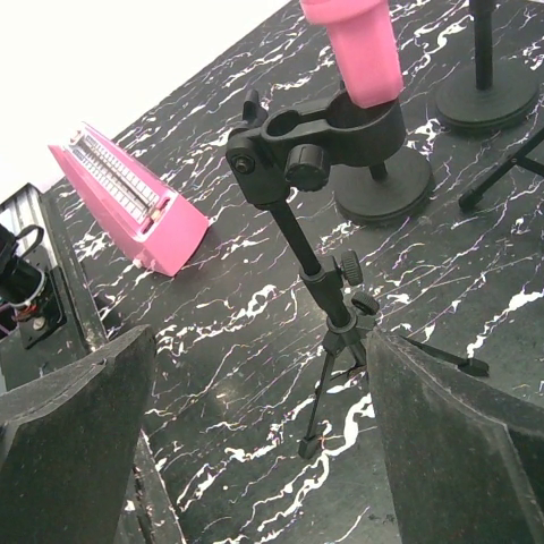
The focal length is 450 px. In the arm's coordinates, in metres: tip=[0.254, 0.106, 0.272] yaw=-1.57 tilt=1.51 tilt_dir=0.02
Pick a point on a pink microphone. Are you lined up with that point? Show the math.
Pink microphone: at (359, 27)
Spot straight below the gripper: (390, 489)
Offset right in the image: about 0.055 m (as if seen from straight overhead; perspective puts the point's pixel left of the landing spot)
Offset up in the image: about 0.070 m
Image right, in the arm's axes = (cos(yaw), sin(yaw)) = (cos(-1.57), sin(-1.57)) = (0.001, -1.000)
Image up, in the arm's axes = (-sin(yaw), cos(yaw)) = (1.000, 0.001)
Move = offset right * image right + offset up * image up = 0.055 * (0.001, -1.000) + 0.070 * (1.000, 0.001) = (0.070, -0.055) m
Target = tip + move = (0.254, 0.106) + (0.070, -0.055) = (0.324, 0.051) m
Distance to move = sqrt(0.070^2 + (-0.055)^2) = 0.089 m
Lined up (within 0.02 m)? 0.089 >= 0.02, so no
